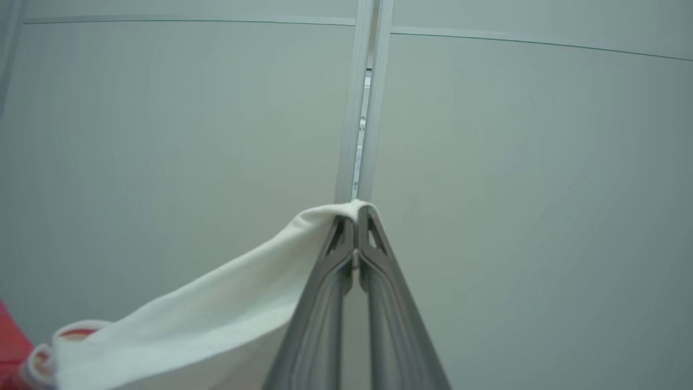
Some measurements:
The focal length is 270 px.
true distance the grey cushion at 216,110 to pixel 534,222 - No grey cushion in this image.
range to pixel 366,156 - 59.4 centimeters.
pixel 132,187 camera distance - 62.5 centimeters.
